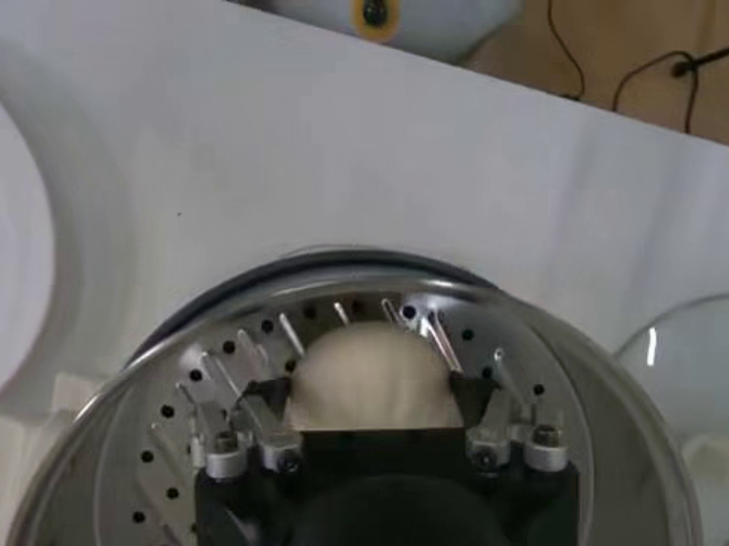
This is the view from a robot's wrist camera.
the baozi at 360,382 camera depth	23 cm
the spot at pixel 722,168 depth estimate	41 cm
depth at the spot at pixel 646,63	117 cm
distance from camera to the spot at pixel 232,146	38 cm
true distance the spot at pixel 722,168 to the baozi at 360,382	38 cm
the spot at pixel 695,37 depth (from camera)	117 cm
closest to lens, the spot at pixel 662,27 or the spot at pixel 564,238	The spot at pixel 564,238
